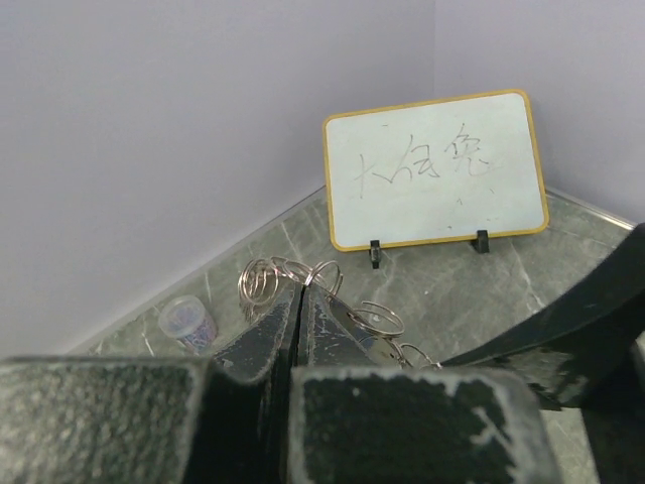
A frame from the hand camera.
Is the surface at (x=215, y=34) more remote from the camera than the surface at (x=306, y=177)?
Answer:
no
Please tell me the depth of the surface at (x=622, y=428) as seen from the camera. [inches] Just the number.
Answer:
5.9
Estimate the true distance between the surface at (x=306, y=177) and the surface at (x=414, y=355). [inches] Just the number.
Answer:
14.7
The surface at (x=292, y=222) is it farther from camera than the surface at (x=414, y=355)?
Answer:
yes
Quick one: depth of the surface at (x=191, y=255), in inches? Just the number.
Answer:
25.4
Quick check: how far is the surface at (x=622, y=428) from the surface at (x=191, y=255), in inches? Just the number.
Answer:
23.4
